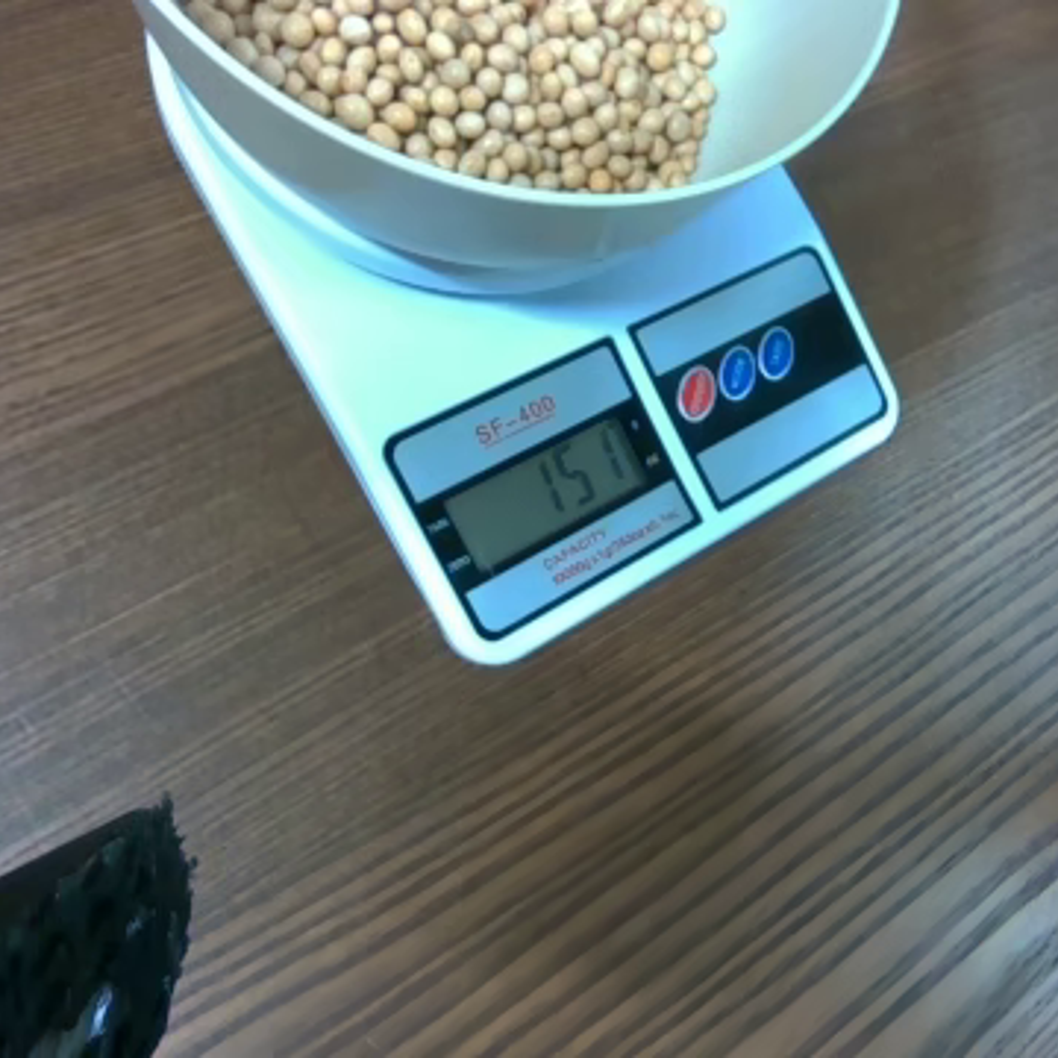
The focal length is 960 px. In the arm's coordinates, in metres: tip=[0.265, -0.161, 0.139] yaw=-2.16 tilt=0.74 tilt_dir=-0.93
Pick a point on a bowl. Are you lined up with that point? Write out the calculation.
Bowl: at (797, 45)
Spot straight below the gripper: (463, 799)
Offset right in the picture ≈ 0.060 m
Offset up in the picture ≈ 0.177 m
Picture right, in the arm's axes = (cos(yaw), sin(yaw)) = (cos(-2.16), sin(-2.16)) = (-0.556, -0.831)
Picture up, in the arm's axes = (-sin(yaw), cos(yaw)) = (0.831, -0.556)
Move = offset right * picture right + offset up * picture up = 0.060 * (-0.556, -0.831) + 0.177 * (0.831, -0.556) = (0.114, -0.148) m
Goal = tip + move = (0.265, -0.161) + (0.114, -0.148) = (0.379, -0.309) m
Distance to move = sqrt(0.114^2 + (-0.148)^2) = 0.187 m
Lined up (within 0.02 m)? 0.187 >= 0.02, so no
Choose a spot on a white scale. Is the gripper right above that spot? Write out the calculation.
White scale: at (580, 421)
Spot straight below the gripper: (463, 799)
Offset right in the picture ≈ 0.023 m
Offset up in the picture ≈ 0.096 m
Picture right, in the arm's axes = (cos(yaw), sin(yaw)) = (cos(-2.16), sin(-2.16)) = (-0.556, -0.831)
Picture up, in the arm's axes = (-sin(yaw), cos(yaw)) = (0.831, -0.556)
Move = offset right * picture right + offset up * picture up = 0.023 * (-0.556, -0.831) + 0.096 * (0.831, -0.556) = (0.067, -0.072) m
Goal = tip + move = (0.265, -0.161) + (0.067, -0.072) = (0.332, -0.233) m
Distance to move = sqrt(0.067^2 + (-0.072)^2) = 0.098 m
Lined up (within 0.02 m)? 0.098 >= 0.02, so no
